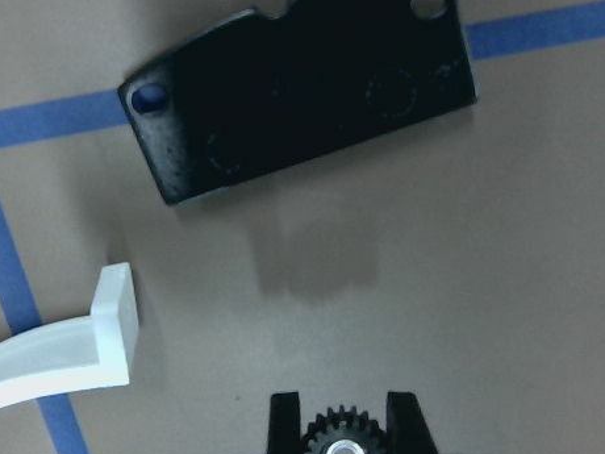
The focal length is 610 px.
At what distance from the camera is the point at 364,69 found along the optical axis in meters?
0.157

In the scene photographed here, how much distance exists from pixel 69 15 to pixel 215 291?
0.284 ft

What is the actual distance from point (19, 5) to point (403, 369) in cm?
15.4

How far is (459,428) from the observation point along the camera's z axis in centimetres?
21.1

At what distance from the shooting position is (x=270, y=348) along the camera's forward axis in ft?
0.636

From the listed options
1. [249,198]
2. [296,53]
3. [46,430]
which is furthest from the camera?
[46,430]

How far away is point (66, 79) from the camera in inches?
6.29

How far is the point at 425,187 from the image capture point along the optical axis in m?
0.180

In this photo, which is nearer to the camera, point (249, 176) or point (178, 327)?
point (249, 176)

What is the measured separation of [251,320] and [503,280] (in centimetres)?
8.0

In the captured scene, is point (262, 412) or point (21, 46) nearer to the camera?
point (21, 46)

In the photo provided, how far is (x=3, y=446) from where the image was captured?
19.8cm

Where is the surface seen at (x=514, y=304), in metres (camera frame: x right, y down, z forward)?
(0.068, 0.025, 0.196)

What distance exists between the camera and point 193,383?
0.643 ft

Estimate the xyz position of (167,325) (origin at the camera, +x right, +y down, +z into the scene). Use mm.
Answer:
(-41, 30, 188)

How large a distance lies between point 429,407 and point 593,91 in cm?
11.2

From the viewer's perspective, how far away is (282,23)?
0.152 metres

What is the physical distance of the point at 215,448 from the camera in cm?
20.5

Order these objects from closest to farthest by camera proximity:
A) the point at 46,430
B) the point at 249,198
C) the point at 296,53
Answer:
1. the point at 296,53
2. the point at 249,198
3. the point at 46,430

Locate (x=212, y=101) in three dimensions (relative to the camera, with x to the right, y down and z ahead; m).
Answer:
(-0.023, -0.032, 0.156)

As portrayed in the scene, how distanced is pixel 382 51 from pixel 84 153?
0.085m

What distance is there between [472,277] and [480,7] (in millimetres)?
80
